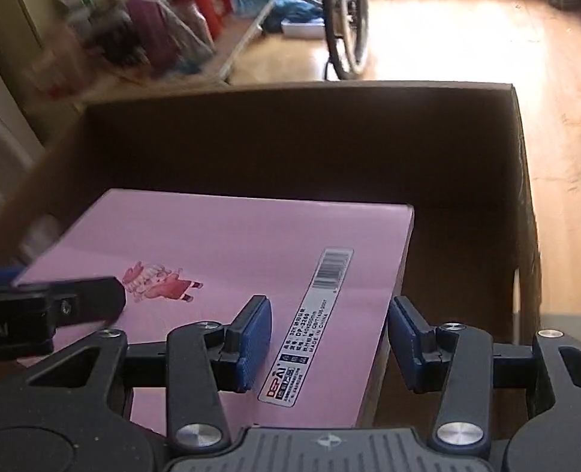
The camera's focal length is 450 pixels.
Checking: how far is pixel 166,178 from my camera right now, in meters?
about 0.389 m

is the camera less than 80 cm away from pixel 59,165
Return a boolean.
true

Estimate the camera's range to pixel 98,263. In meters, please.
about 0.187 m

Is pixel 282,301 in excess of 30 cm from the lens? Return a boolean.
false

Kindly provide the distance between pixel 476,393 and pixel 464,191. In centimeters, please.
about 23.7 cm

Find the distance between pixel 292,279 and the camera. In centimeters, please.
about 15.5 cm

